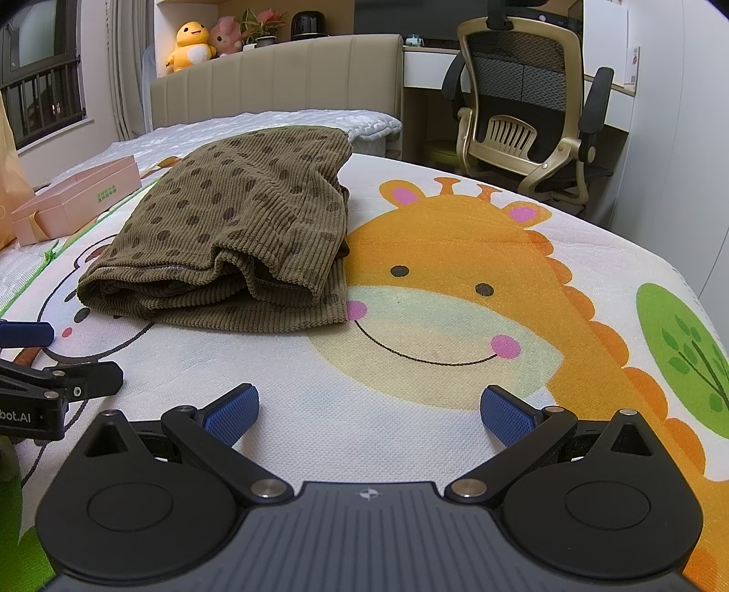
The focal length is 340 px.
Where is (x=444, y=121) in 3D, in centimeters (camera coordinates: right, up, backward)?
(33.5, 86.4, -136.8)

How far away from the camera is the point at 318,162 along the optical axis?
0.832ft

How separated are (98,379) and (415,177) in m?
0.37

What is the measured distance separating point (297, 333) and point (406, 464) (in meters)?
0.10

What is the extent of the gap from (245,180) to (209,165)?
0.06 m

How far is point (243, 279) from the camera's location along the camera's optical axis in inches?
7.90

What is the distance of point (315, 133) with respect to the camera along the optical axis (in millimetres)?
286

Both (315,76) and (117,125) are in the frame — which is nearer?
(315,76)

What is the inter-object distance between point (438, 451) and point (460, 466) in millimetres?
12

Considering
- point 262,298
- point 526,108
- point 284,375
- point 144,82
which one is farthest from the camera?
point 144,82

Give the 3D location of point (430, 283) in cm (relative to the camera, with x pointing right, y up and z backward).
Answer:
(4.1, 1.9, -23.3)

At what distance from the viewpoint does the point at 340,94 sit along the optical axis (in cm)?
115.4

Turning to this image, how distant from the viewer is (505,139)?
37.30 inches

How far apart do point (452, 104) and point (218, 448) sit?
1316mm

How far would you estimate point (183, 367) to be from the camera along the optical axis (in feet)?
0.57

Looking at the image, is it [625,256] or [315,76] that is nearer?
[625,256]

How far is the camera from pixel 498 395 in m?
0.13

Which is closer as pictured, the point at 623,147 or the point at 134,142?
the point at 623,147

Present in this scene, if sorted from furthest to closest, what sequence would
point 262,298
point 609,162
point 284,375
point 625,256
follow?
point 609,162 > point 625,256 > point 262,298 > point 284,375

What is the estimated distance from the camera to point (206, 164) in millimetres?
243

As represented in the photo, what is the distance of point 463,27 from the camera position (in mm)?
802

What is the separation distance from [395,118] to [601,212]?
968mm

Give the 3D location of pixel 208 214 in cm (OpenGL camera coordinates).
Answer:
(-11.6, 6.9, -21.9)
